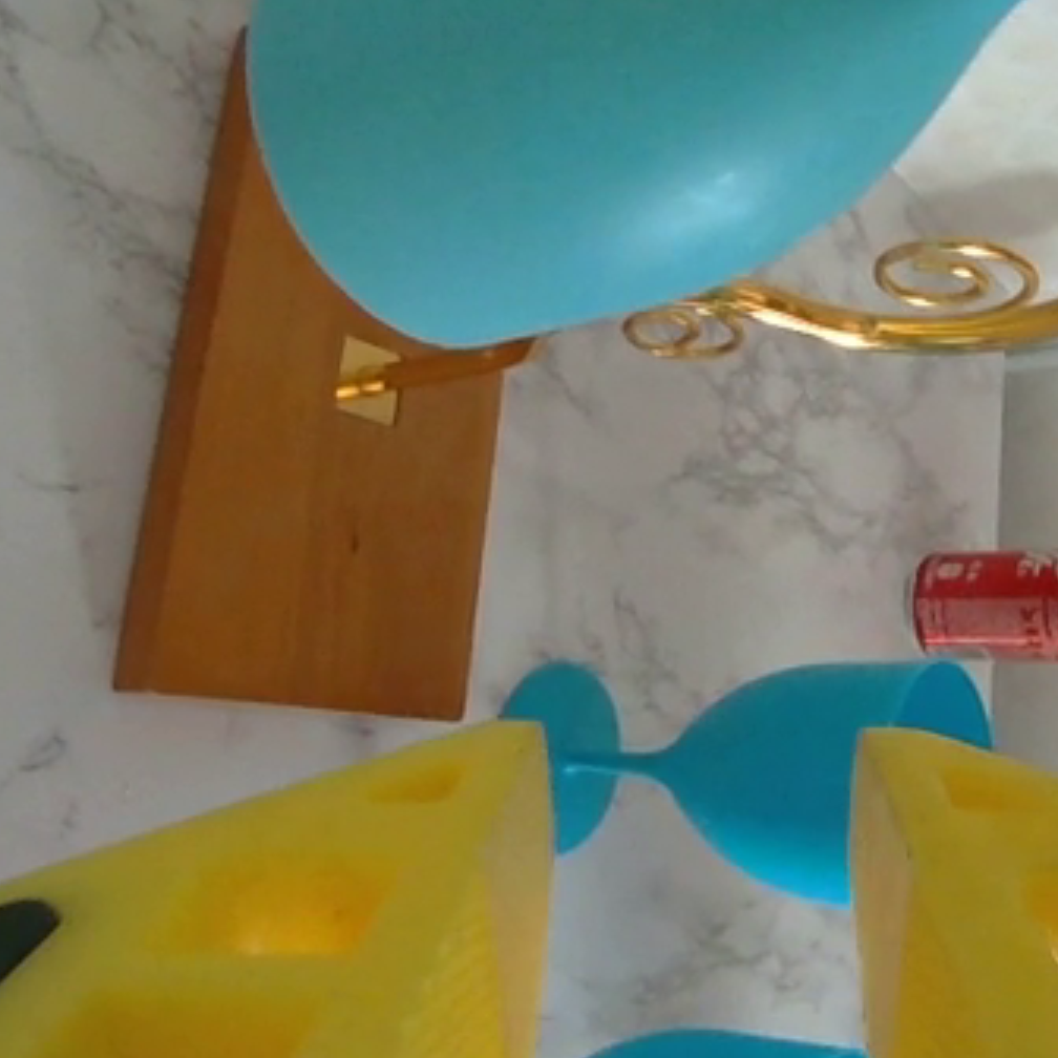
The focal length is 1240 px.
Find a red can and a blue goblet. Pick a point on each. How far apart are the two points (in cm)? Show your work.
Red can: at (1009, 602), depth ≈ 70.6 cm
Blue goblet: at (757, 773), depth ≈ 39.6 cm
Offset across the image ≈ 16.0 cm
Depth offset = 70.6 - 39.6 = 31.0 cm
Straight-line distance = √(offset across the image² + depth offset²) = √(16.0² + 31.0²) = 34.9 cm
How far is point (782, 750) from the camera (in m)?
0.393
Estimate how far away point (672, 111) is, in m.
0.163
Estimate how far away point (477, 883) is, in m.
0.068
